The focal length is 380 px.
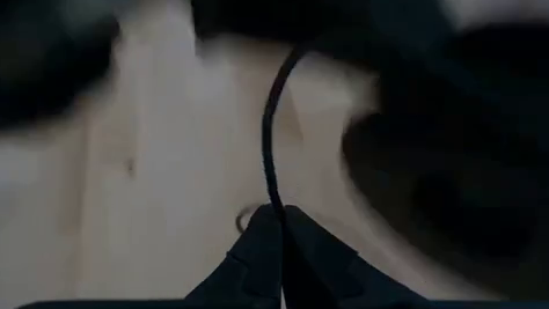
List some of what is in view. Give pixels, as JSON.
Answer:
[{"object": "cord", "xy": [268, 134]}]

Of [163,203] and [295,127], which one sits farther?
[295,127]

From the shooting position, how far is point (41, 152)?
30.2cm

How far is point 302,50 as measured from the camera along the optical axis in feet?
0.368

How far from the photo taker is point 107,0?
0.292 feet

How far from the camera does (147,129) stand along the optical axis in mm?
301

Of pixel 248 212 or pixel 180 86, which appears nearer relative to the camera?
pixel 248 212

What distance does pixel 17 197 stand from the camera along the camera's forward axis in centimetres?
28.0

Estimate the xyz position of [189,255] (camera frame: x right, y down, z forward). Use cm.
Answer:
(-5.6, 6.6, 24.2)

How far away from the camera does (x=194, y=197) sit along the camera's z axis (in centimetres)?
26.4

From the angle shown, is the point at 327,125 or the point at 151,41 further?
the point at 151,41

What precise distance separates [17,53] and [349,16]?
7.9cm

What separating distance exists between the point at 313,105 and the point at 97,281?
0.198 m

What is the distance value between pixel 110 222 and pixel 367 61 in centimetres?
22.4

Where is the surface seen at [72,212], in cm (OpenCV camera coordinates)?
(-15.1, 4.3, 26.8)

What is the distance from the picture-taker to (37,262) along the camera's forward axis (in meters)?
0.250

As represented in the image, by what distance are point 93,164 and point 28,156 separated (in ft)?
0.214

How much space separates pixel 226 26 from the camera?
0.111 m
